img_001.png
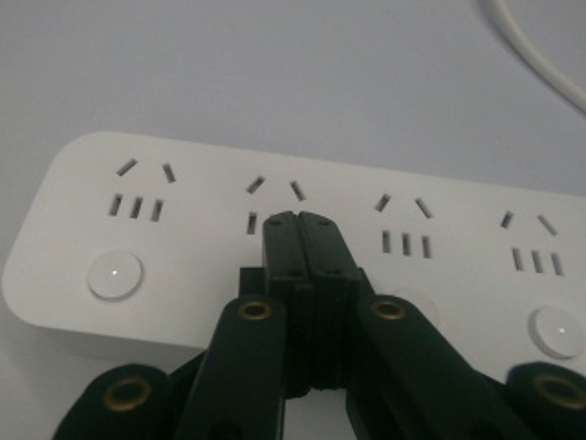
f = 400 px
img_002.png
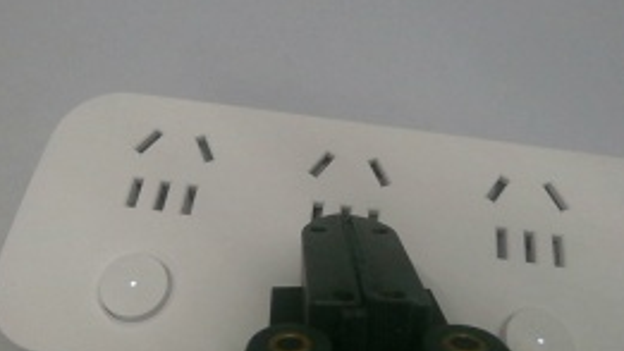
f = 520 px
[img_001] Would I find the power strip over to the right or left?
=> Right.
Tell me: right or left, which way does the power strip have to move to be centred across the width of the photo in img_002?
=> Left.
